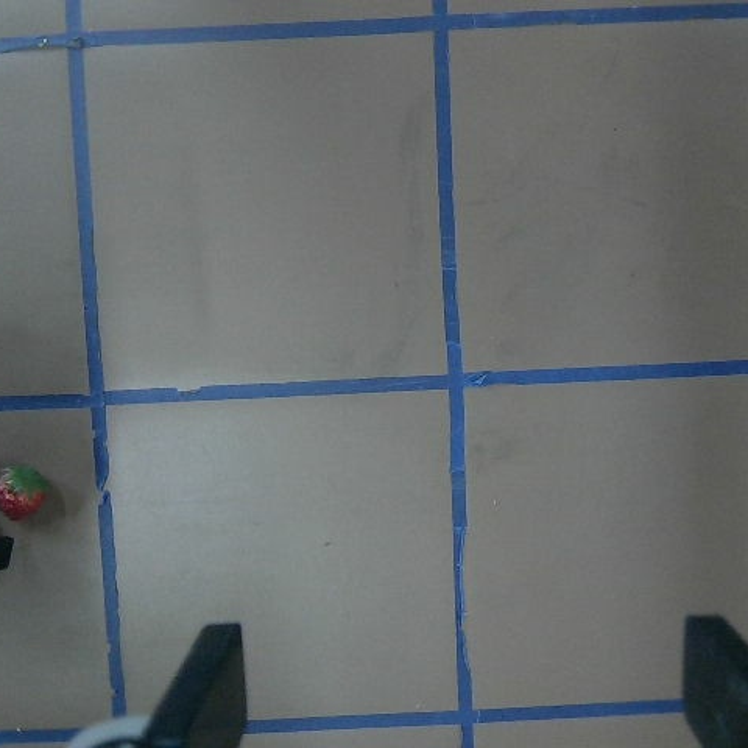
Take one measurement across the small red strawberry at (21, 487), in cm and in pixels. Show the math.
True size ~ 3.3 cm
Edges: (6, 514), (33, 469)
Size in pixels = sqrt((33 - 6)**2 + (514 - 469)**2) = 52 px
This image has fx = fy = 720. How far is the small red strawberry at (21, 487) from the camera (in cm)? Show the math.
Distance from the camera = focal length * true size / size in pixels = 720 * 3.3 / 52 = 45.7 cm
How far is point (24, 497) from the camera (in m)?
0.467
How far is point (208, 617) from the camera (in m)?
0.502
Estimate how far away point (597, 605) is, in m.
0.505
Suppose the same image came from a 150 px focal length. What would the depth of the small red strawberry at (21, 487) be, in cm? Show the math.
Distance from the camera = focal length * true size / size in pixels = 150 * 3.3 / 52 = 9.5 cm
